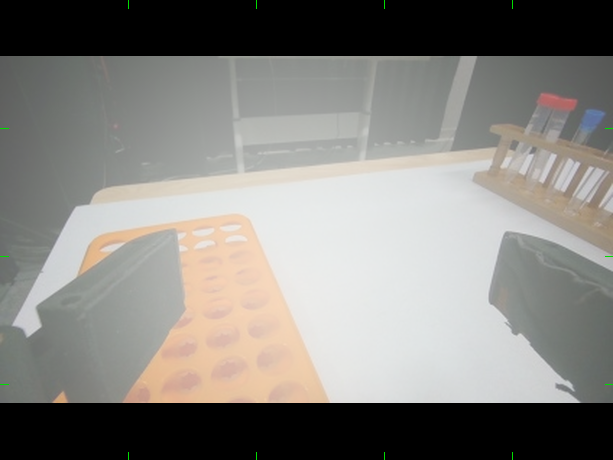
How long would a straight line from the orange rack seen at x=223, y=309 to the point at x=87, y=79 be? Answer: Around 130.4 centimetres, point to point.
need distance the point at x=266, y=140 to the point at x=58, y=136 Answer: Close to 95.3 centimetres.
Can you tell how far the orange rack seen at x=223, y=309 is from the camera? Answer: 19.1 centimetres.
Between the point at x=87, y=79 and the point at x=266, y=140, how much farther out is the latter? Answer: Approximately 67.4 centimetres.
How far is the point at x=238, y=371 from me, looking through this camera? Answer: That's 16.0 centimetres.
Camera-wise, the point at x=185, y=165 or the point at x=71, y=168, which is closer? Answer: The point at x=71, y=168 is the nearer one.
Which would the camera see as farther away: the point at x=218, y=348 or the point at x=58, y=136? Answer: The point at x=58, y=136 is the more distant one.
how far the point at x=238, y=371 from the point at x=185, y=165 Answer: About 174.9 centimetres, straight-line.
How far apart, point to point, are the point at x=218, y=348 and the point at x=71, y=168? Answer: That's roughly 135.6 centimetres.
